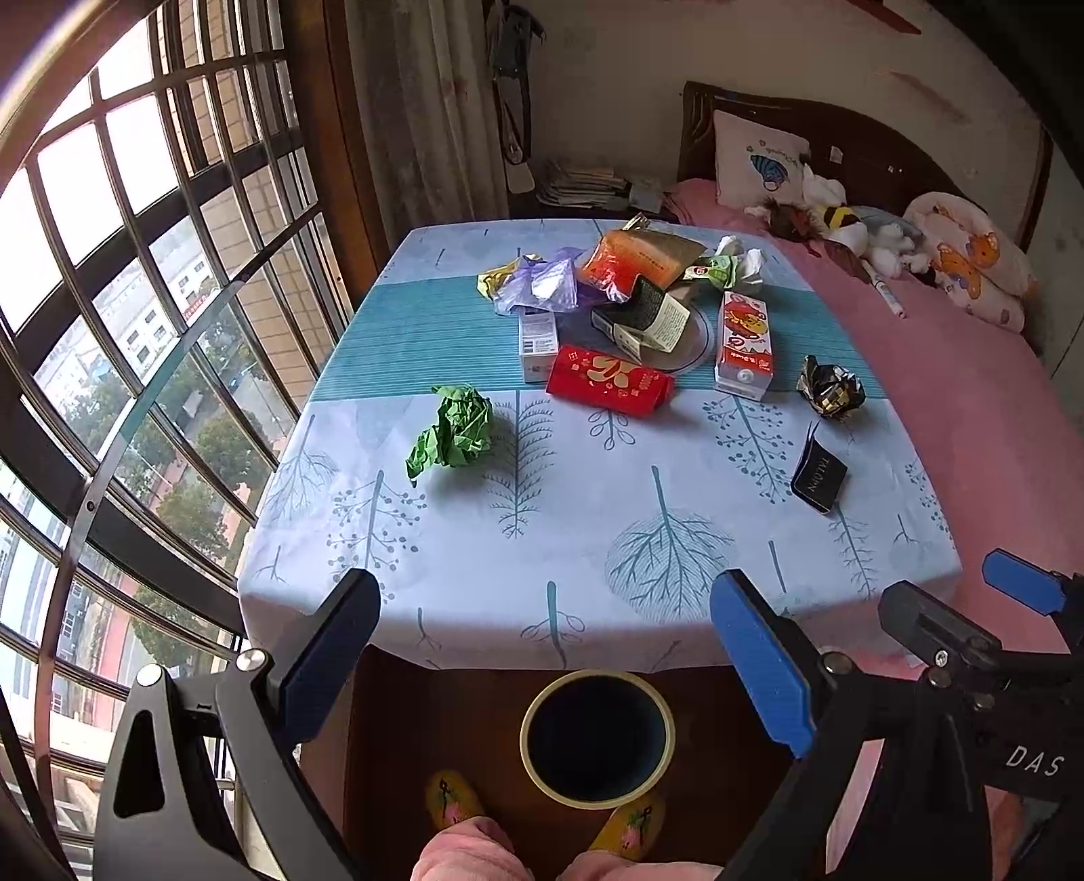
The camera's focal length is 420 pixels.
how long the red packet is?
Answer: Around 0.097 m long.
The green paper at (457, 438) — depth?
Answer: Close to 0.301 m.
